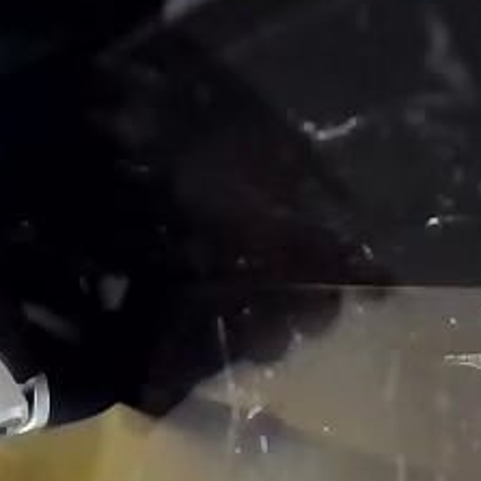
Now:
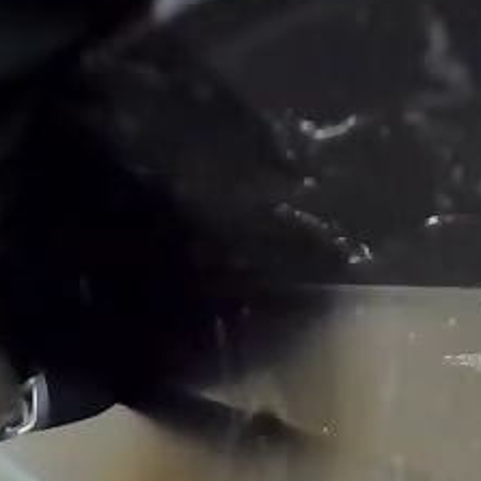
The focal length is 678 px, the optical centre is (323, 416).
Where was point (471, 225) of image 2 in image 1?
on the gripper
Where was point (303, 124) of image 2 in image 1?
on the gripper
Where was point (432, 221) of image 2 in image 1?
on the gripper
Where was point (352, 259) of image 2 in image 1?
on the gripper
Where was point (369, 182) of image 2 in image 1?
on the gripper
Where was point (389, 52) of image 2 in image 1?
on the gripper
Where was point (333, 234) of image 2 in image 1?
on the gripper
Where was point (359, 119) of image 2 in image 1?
on the gripper
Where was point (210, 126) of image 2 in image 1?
on the gripper
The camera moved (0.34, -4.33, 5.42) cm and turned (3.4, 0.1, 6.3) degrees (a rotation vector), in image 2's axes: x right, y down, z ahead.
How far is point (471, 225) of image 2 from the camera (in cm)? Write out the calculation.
Same point in image 1: it moves with the camera, so can't triangulate
Depth by eye ≈ 6.2 cm
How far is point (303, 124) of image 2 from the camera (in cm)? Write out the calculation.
Same point in image 1: it moves with the camera, so can't triangulate
Depth by eye ≈ 5.9 cm
